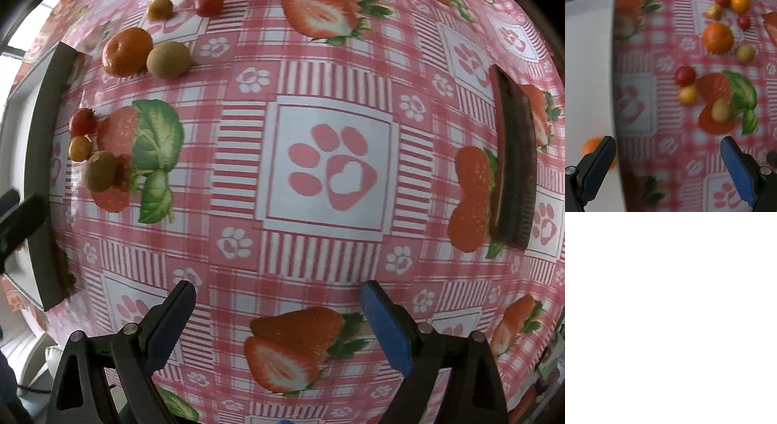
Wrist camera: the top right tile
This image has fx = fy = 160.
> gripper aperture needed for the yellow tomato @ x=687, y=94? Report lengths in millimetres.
22 mm
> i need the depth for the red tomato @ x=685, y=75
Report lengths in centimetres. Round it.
17 cm
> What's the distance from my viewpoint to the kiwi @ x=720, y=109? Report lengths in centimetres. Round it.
17 cm
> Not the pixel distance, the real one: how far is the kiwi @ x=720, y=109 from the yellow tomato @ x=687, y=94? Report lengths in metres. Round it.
0.04 m
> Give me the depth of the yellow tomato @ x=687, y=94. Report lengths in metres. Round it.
0.17 m
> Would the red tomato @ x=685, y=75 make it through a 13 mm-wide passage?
nope
